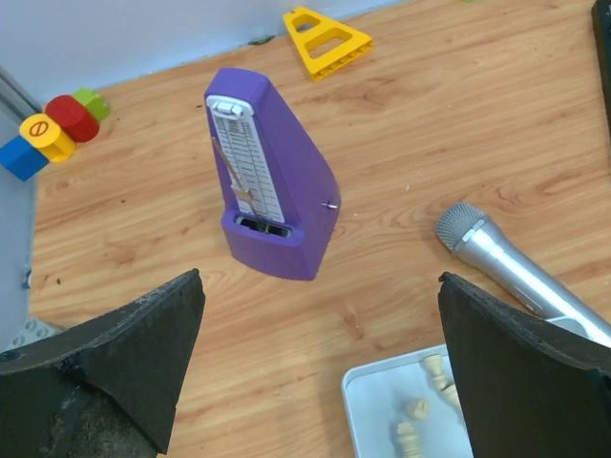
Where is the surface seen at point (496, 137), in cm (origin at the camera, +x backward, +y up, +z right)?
(-45.4, 10.3, 21.5)

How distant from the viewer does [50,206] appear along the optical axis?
503 mm

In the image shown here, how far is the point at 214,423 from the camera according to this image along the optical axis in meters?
0.363

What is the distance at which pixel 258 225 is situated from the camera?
384 mm

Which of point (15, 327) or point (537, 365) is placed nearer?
point (537, 365)

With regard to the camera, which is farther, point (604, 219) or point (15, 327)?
point (15, 327)

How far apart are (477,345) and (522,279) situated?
27.7cm

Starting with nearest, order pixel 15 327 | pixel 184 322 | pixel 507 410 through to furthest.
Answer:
pixel 507 410
pixel 184 322
pixel 15 327

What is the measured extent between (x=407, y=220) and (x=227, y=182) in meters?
0.189

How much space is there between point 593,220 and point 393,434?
0.927 ft

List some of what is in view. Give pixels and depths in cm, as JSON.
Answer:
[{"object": "purple metronome", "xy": [270, 176], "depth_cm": 31.5}]

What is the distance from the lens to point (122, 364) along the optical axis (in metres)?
0.090

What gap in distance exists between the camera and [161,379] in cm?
11.2

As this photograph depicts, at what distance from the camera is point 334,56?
1.726 feet

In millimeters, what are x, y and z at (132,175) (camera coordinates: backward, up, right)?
(-508, 65, -209)

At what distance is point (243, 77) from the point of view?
0.887 ft

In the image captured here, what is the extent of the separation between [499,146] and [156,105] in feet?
1.421

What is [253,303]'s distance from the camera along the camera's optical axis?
40.8cm
